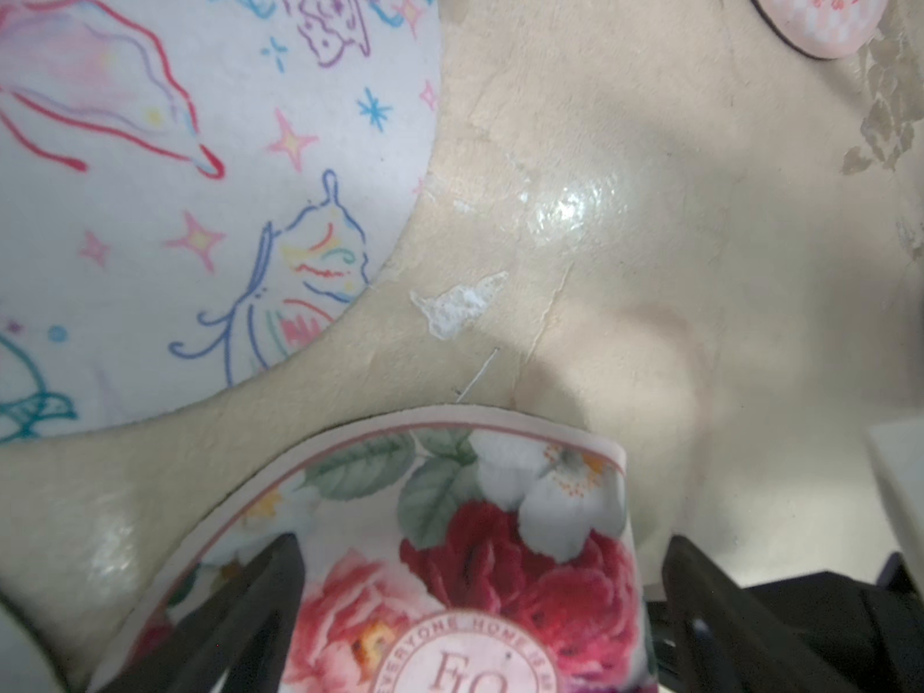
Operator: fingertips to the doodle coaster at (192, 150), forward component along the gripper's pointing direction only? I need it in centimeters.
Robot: About 2.8 cm, forward only.
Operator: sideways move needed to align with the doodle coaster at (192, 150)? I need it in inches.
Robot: It's 2.5 in left.
